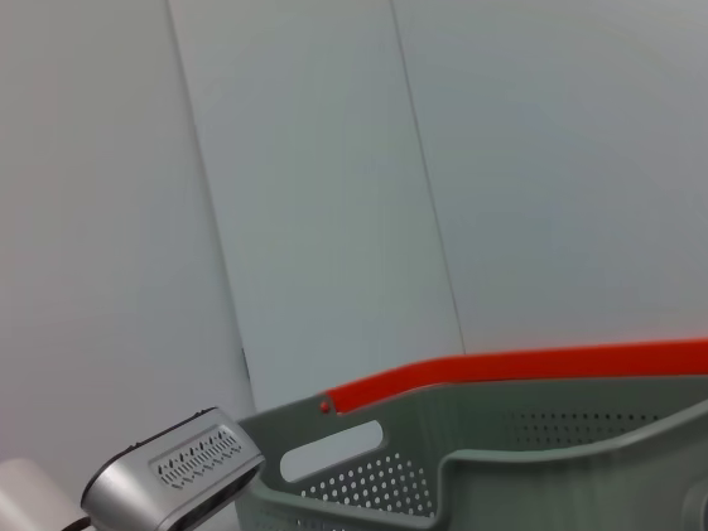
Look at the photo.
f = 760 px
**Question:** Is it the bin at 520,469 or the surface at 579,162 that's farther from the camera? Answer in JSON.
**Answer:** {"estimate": "surface at 579,162"}

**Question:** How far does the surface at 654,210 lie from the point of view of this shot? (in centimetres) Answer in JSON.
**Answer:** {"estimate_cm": 56.1}

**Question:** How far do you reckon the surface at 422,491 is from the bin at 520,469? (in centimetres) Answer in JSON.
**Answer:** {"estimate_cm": 38.8}

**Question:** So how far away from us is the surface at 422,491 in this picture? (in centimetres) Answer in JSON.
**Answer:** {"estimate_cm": 70.2}

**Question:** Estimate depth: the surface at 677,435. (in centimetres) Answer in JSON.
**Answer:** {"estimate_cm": 34.4}

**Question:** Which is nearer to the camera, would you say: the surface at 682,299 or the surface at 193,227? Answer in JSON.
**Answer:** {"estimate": "surface at 682,299"}

